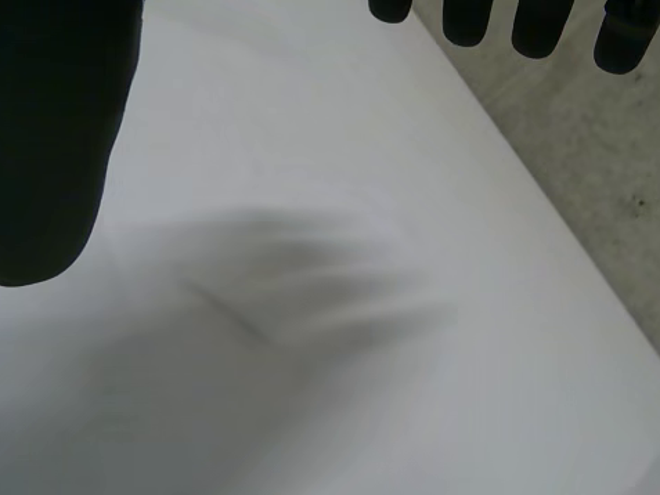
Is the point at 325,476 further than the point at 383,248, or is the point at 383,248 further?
the point at 383,248

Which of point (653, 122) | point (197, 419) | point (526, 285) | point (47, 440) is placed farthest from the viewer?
point (653, 122)

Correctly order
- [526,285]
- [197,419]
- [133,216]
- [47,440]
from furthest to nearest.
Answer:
[526,285] > [133,216] > [197,419] > [47,440]

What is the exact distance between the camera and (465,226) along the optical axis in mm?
403

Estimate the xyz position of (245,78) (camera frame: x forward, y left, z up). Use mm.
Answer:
(321, 49, 99)

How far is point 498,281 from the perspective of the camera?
1.258 feet

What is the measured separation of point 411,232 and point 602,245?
358mm

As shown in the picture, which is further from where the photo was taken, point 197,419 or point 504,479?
point 504,479

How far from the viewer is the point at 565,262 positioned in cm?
52.0

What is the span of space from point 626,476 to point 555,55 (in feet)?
1.546

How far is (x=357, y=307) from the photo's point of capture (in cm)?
25.9

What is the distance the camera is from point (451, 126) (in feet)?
1.728

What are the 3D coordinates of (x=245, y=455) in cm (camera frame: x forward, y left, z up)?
(17.8, 2.7, -6.7)

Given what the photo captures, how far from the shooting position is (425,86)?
549 millimetres

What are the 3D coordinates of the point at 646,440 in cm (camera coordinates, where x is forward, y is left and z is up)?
(39.3, -23.7, -14.5)

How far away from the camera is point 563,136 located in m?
0.614

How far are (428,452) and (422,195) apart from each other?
0.196 meters

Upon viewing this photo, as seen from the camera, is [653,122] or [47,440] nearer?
[47,440]

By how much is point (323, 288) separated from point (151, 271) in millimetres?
82

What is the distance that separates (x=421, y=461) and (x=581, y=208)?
1.547 feet

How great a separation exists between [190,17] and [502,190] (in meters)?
0.329

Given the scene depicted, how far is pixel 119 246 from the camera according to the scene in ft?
0.640

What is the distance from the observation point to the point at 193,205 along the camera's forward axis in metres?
0.230
